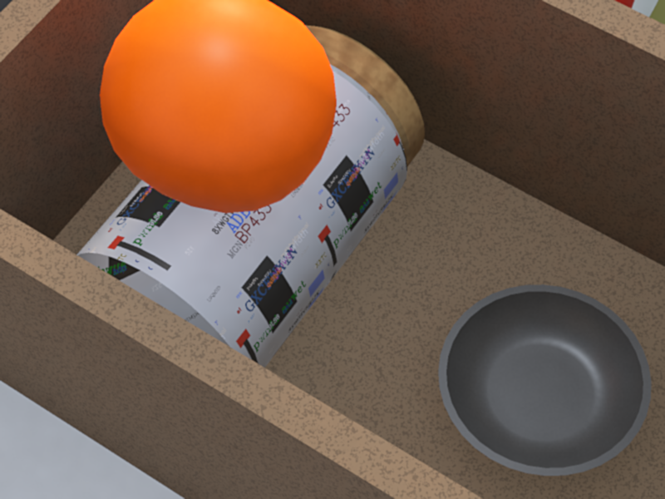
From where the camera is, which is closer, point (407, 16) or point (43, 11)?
point (43, 11)

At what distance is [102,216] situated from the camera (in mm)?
633

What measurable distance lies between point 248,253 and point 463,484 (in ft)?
0.397

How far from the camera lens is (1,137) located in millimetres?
552

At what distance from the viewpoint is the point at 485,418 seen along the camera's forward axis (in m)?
0.581

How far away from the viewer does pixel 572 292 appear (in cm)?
59.5

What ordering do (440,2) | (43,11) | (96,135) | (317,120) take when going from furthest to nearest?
(96,135) > (440,2) > (43,11) > (317,120)

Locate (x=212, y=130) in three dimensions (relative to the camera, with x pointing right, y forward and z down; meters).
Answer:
(-0.037, 0.480, -0.037)

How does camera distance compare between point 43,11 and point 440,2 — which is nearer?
point 43,11

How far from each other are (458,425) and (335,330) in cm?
6.8

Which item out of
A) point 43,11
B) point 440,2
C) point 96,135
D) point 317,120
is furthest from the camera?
point 96,135

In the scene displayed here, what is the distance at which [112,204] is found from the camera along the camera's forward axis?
63.6 cm

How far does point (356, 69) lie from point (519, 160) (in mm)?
87

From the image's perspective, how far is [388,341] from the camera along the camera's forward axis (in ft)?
1.979

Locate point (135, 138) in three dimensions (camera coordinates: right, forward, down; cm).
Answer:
(-6.3, 49.1, -3.5)

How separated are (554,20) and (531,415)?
14.9 centimetres

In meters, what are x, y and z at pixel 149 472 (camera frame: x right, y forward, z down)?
(-0.068, 0.574, 0.083)

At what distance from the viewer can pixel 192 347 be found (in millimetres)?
470

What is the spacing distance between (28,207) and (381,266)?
5.58 inches

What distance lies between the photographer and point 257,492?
0.516 metres

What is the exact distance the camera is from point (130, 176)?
64.3 cm
